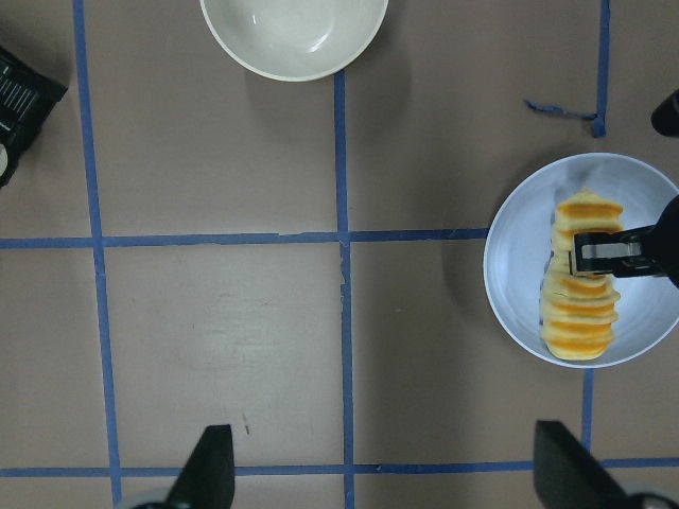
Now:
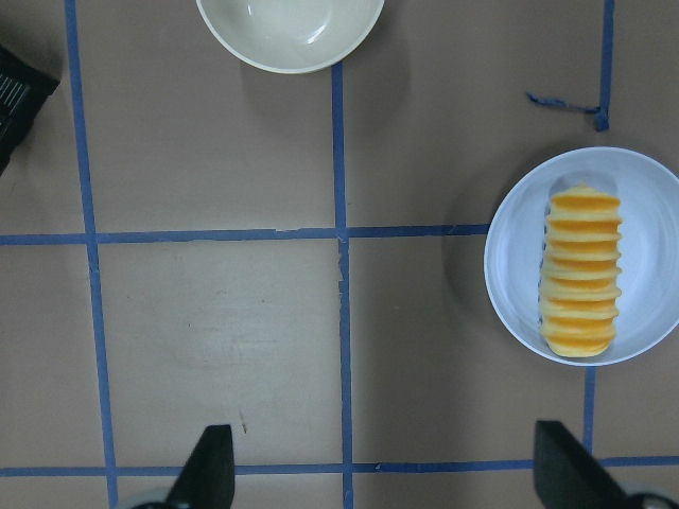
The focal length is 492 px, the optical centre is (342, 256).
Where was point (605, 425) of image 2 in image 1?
[603, 427]
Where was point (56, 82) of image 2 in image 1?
[64, 88]
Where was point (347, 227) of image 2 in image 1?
[349, 231]
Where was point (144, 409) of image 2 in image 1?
[149, 411]
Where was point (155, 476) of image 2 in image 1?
[158, 477]
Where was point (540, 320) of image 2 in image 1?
[540, 324]
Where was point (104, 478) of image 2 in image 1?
[108, 479]
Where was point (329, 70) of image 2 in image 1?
[331, 78]
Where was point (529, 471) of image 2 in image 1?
[529, 472]
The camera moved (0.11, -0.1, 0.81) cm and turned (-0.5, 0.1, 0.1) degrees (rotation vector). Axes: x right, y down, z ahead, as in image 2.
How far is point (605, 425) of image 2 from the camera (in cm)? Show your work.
Same point in image 1: (603, 427)
Lens distortion: small
Corrected for the turn = (603, 427) rotated by (0.5, -0.1, -0.1) degrees = (601, 422)
Shift in x = 601 - 605 = -4 px, too small to triangulate
Estimated depth: about 49.0 cm
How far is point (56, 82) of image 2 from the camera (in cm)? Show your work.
Same point in image 1: (64, 88)
Lens distortion: small
Corrected for the turn = (64, 88) rotated by (0.5, -0.1, -0.1) degrees = (62, 84)
Shift in x = 62 - 56 = 6 px, too small to triangulate
Estimated depth: about 45.0 cm
